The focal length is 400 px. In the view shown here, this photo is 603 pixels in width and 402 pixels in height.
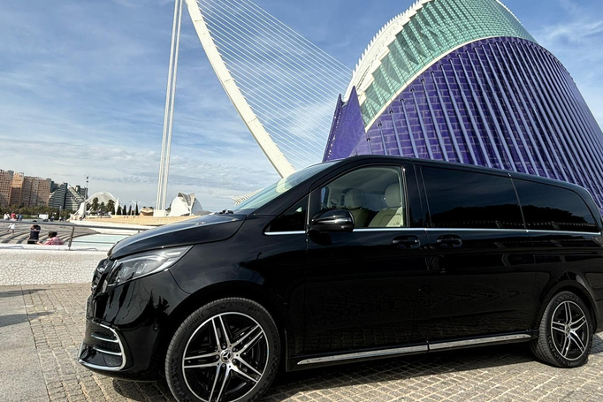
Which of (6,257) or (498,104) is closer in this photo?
(6,257)

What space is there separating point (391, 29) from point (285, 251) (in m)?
43.8

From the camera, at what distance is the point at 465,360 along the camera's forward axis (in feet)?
13.4

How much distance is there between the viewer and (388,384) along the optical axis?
336 centimetres

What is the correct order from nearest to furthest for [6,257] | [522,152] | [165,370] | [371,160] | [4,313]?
[165,370], [371,160], [4,313], [6,257], [522,152]

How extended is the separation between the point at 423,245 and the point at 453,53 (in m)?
40.0

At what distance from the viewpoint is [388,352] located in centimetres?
316

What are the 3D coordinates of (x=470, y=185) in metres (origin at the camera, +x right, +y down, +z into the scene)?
(1.65, -0.16, 3.88)

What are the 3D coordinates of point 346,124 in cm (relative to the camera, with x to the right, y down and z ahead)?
(408, -701, 3648)

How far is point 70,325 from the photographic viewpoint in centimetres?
533

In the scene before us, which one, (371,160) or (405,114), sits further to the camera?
(405,114)

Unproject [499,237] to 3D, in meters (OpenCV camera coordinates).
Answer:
(1.87, 0.34, 3.75)

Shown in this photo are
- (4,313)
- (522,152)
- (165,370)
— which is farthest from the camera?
(522,152)

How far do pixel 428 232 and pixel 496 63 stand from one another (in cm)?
4152

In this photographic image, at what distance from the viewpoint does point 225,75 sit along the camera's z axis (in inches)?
1031

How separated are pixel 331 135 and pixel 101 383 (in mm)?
35211

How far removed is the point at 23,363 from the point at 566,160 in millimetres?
41648

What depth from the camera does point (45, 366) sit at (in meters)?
3.72

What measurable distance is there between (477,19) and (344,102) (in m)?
18.8

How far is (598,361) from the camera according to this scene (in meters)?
4.26

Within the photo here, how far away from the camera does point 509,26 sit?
45.1 meters

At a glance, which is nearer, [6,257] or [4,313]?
[4,313]

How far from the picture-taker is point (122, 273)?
8.95 feet
